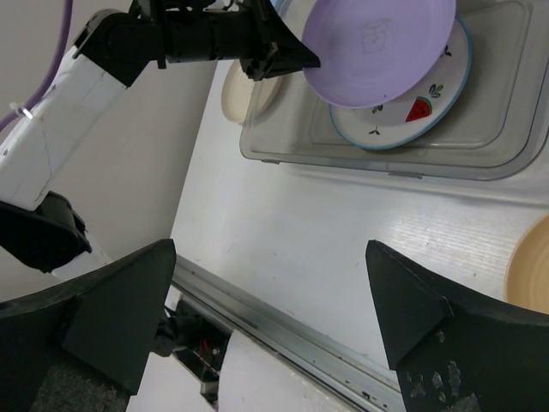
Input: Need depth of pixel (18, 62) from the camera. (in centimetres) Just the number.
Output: 67.2
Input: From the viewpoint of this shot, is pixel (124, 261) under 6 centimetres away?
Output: no
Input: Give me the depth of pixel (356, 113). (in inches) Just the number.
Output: 19.9
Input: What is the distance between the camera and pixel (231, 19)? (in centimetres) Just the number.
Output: 38.9
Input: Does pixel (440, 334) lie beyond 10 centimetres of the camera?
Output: no
